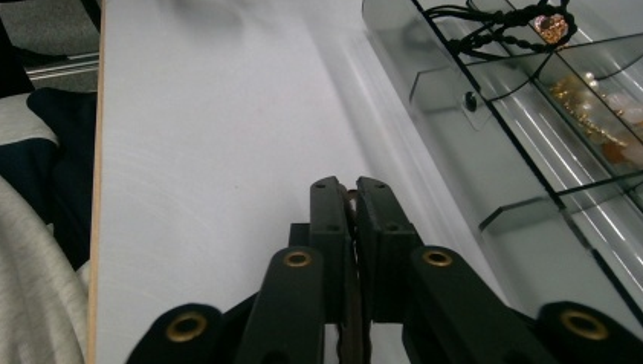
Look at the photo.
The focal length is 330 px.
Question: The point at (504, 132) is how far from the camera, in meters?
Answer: 0.088

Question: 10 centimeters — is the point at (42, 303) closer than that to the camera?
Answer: no

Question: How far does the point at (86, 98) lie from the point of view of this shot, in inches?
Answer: 9.0

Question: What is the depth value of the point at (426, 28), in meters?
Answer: 0.112

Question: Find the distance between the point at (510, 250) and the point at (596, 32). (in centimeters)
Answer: 15.4

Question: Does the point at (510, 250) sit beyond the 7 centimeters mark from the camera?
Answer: yes

